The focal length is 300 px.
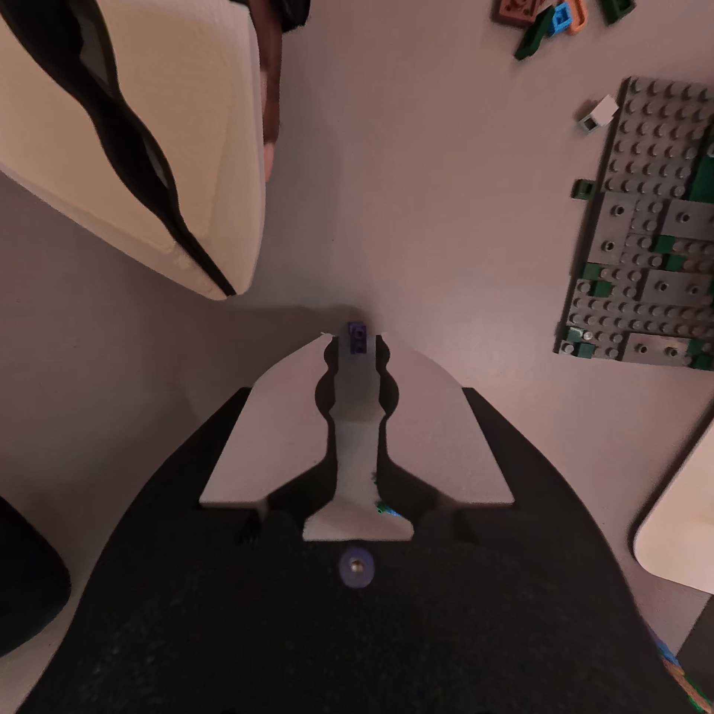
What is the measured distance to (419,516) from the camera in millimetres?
70

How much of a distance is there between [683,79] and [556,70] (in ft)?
0.192

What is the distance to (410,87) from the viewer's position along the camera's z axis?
138 millimetres

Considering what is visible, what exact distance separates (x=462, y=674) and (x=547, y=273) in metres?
0.169

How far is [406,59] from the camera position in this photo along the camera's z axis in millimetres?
136

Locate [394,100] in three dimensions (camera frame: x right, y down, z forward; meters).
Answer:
(0.017, -0.119, 0.139)

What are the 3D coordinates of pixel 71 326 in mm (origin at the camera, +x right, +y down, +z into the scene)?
(-155, -16, 163)

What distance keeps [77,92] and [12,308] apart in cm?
17.0

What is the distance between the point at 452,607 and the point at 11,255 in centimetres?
23.9

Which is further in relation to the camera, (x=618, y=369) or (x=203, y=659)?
(x=618, y=369)

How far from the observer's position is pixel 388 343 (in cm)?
11.8

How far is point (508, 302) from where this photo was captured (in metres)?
0.161

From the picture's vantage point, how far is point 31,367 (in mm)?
168

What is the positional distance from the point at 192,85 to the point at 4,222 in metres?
0.175

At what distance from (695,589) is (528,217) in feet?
0.900

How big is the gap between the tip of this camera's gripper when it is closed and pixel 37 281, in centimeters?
17.1

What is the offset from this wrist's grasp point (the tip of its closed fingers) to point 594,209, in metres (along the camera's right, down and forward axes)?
(0.117, -0.064, 0.003)

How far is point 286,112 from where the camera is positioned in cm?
14.0

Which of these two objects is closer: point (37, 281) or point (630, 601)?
point (630, 601)

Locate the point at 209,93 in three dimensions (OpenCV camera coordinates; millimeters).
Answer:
(-28, -50, 57)

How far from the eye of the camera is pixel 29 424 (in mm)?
175

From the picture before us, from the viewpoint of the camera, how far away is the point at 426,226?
0.498ft

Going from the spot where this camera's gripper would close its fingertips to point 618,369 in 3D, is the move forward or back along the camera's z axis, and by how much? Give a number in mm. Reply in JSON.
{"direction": "forward", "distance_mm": 24}

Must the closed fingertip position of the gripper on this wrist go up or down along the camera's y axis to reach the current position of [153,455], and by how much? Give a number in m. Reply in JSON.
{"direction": "down", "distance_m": 0.068}

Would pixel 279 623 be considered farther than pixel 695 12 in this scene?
No
